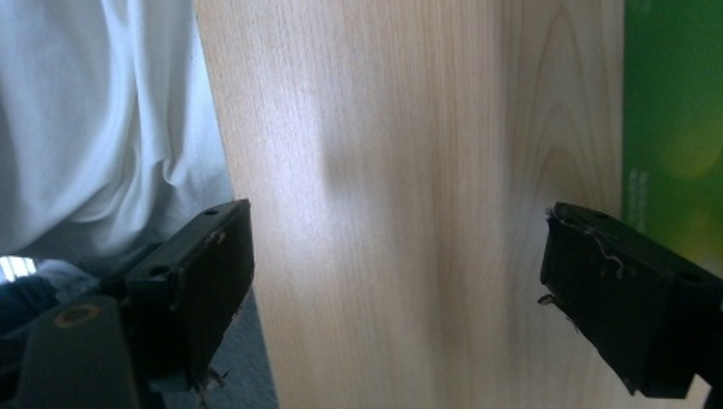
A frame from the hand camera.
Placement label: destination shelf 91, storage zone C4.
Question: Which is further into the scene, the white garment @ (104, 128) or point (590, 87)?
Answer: white garment @ (104, 128)

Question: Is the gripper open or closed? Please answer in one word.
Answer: Open

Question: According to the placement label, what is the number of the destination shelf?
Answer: The destination shelf is number 91.

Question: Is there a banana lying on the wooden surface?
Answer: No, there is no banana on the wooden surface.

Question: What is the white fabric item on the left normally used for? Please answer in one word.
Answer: Clothing

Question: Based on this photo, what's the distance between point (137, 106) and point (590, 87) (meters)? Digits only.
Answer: 0.193

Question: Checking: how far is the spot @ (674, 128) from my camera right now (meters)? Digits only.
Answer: 0.112

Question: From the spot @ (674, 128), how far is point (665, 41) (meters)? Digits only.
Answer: 0.026

